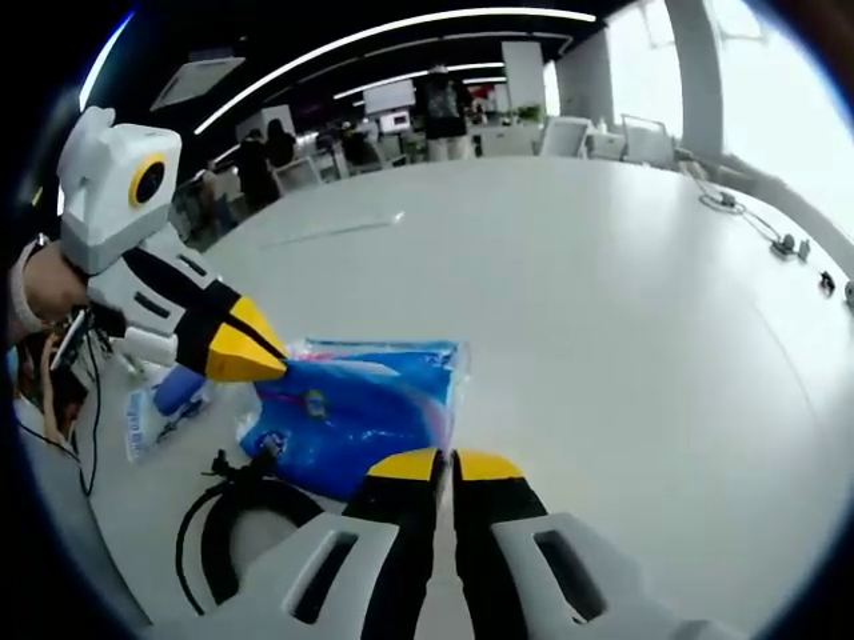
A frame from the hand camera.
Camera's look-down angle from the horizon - 39°
